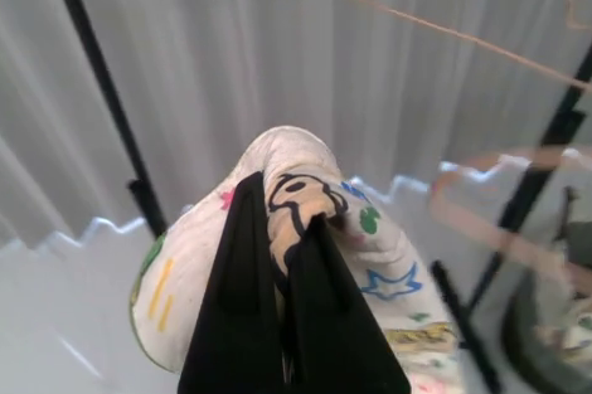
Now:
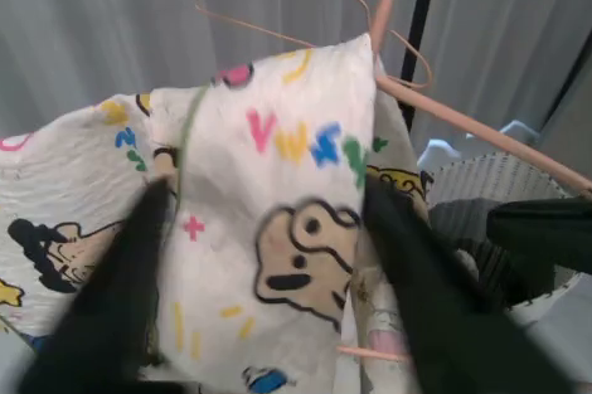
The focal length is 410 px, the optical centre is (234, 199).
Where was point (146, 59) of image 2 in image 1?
[261, 39]
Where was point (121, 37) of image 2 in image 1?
[239, 14]
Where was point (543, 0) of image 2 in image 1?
out of view
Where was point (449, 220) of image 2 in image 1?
[585, 243]
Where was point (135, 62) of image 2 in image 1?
[249, 41]
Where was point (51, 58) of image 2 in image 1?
[167, 33]
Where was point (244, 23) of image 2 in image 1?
[371, 3]
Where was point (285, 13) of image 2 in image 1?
out of view
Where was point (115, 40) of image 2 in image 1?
[232, 18]
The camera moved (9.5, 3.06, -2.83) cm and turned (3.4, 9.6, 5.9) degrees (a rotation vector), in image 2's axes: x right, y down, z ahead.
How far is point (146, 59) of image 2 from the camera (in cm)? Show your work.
Same point in image 1: (261, 39)
Lens distortion: small
With the camera's turn undone = (261, 39) rotated by (-3.4, -9.6, -5.9) degrees = (177, 67)
Parallax in x = 177 - 146 = 31 px
Pixels from centre = 177 - 234 = -57 px
Depth = (focal length × move right - pixels from centre × move ahead) / parallax = (410 × 9.5 - (-57) × (-2.83)) / 31 = (3895 - 161.31) / 31 = 3733.69 / 31 = 120.4 cm
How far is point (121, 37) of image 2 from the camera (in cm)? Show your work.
Same point in image 1: (239, 14)
Lens distortion: small
With the camera's turn undone = (239, 14) rotated by (-3.4, -9.6, -5.9) degrees = (153, 44)
Parallax in x = 153 - 121 = 32 px
Pixels from centre = 153 - 234 = -81 px
Depth = (focal length × move right - pixels from centre × move ahead) / parallax = (410 × 9.5 - (-81) × (-2.83)) / 32 = (3895 - 229.23) / 32 = 3665.77 / 32 = 114.6 cm
